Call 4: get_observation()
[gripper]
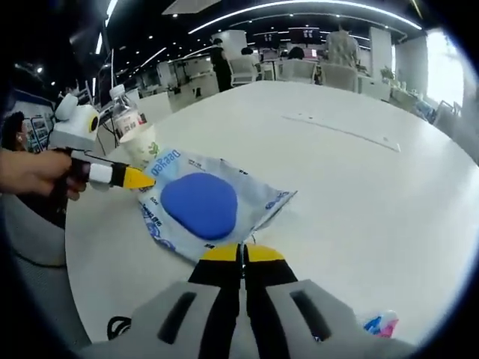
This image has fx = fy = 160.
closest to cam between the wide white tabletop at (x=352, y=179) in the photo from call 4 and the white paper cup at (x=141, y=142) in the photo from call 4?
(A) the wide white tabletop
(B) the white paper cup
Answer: A
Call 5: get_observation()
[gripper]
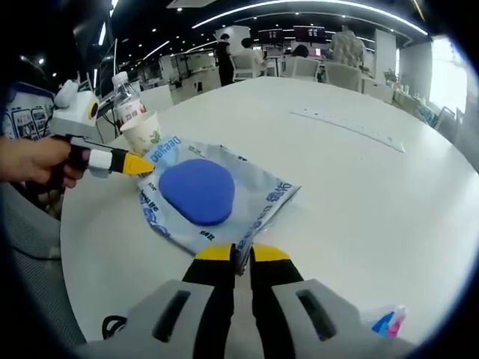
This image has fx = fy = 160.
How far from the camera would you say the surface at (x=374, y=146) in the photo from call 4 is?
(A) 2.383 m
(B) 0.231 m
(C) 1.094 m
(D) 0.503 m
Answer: B
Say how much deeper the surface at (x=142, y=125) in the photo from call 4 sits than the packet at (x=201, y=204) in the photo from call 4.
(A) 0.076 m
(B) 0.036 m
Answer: A
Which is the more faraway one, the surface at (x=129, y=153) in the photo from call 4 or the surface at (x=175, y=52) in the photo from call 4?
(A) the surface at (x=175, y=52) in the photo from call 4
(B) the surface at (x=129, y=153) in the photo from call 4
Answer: A
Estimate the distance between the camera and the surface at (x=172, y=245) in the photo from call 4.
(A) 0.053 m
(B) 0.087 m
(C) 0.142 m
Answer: C
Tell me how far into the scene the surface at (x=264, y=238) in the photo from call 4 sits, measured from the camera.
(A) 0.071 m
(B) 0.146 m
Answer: B
